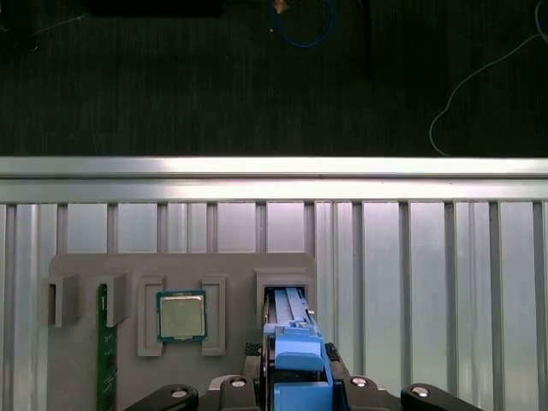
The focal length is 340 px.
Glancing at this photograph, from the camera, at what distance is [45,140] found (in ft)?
3.482

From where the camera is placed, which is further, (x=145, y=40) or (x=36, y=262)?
(x=145, y=40)

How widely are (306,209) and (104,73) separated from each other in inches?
42.24

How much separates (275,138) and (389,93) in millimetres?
410

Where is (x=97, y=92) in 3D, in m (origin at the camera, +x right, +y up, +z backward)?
(-0.566, 0.373, -1.074)

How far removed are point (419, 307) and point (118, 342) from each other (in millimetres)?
243

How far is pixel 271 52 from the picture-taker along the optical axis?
110.4 cm

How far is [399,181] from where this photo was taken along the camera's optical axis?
0.284 meters

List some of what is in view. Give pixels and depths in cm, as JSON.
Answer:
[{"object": "memory stick", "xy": [105, 360], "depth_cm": 24.3}, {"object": "processor", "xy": [181, 314], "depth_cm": 24.8}]

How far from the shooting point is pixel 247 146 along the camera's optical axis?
1.094 meters

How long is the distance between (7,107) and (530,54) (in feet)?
5.731

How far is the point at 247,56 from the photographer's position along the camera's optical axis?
1.101 meters

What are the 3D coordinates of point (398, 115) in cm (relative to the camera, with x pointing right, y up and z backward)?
(41.4, 31.4, -112.2)

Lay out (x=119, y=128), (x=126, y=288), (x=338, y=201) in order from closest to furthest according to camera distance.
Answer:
(x=126, y=288) → (x=338, y=201) → (x=119, y=128)

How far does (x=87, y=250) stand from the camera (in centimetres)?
26.6

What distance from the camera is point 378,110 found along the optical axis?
3.670 feet

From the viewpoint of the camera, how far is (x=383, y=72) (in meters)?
1.123

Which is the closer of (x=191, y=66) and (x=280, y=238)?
(x=280, y=238)
